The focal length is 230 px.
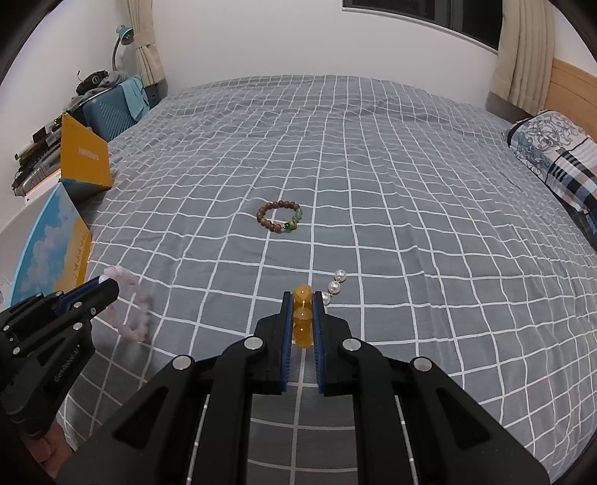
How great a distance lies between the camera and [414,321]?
18.9cm

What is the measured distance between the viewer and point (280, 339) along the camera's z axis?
0.083m

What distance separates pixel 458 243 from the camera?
0.254 m

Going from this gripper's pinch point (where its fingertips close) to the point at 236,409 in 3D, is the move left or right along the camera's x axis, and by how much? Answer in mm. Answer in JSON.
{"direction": "left", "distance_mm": 20}

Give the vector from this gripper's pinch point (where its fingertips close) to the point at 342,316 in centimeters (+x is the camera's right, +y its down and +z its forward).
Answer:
(3.2, 2.9, 6.8)

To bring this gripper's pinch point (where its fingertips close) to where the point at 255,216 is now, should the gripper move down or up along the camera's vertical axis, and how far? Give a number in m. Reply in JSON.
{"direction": "up", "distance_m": 0.070}

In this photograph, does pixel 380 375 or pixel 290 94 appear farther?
pixel 290 94

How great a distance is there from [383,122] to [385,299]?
60.4cm

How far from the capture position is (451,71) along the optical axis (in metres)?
0.689

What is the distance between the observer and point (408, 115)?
0.647 meters

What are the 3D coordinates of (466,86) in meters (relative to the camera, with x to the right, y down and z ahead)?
(0.792, -0.769, 0.718)

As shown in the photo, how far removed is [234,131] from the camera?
0.555m

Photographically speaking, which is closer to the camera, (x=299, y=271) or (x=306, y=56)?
(x=299, y=271)

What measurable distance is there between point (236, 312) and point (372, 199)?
23.3 cm

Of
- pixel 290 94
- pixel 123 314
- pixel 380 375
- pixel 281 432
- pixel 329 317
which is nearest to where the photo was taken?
pixel 380 375

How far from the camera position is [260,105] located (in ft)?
2.307

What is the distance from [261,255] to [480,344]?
0.820 ft

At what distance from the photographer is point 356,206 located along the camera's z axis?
0.993ft

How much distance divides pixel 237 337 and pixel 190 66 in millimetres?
1307

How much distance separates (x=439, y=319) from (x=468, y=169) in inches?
16.84

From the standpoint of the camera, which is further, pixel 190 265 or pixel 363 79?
pixel 363 79

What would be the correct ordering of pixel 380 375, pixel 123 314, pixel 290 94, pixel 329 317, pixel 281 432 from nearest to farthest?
pixel 380 375
pixel 329 317
pixel 281 432
pixel 123 314
pixel 290 94

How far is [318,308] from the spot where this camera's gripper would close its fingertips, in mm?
25

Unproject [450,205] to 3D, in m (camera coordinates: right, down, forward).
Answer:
(0.231, -0.060, 0.312)

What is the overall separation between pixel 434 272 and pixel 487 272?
83 millimetres

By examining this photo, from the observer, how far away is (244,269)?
0.228m

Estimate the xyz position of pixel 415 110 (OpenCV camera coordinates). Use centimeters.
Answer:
(39.7, -47.7, 65.7)
